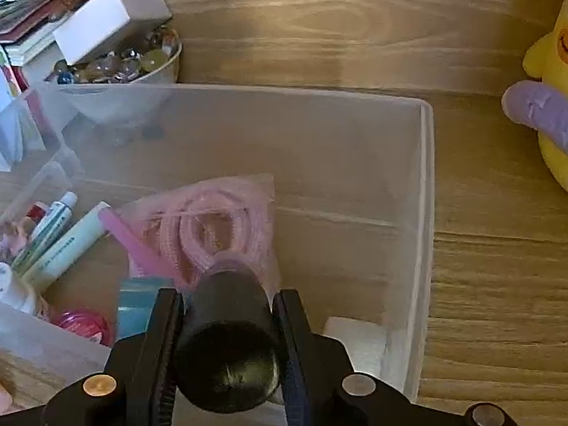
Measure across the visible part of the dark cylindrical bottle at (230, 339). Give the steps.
Physical size ≈ 2.3 cm
Edges: (181, 328), (280, 350)
Size in the image = √((280 − 181)² + (350 − 328)²) = 101 px
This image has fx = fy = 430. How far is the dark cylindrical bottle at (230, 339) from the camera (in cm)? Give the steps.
Distance = focal length × physical size ÷ size in the image = 430 × 2.3 ÷ 101 = 9.8 cm
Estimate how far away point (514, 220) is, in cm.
21.6
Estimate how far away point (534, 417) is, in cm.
13.5
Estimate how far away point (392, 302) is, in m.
0.189
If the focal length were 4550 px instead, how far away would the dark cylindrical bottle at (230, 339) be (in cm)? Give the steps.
Distance = focal length × physical size ÷ size in the image = 4550 × 2.3 ÷ 101 = 103.6 cm
